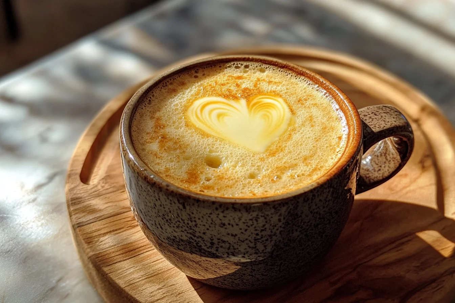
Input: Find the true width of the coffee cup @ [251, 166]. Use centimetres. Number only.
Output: 9.5
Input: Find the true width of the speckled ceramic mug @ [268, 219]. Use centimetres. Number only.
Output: 10.8
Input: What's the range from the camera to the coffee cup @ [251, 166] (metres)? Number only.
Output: 0.284
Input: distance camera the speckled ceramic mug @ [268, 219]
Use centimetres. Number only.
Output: 26.1
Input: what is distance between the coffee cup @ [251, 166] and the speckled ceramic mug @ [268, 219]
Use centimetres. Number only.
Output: 3.1
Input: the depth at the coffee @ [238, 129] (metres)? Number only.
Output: 0.307
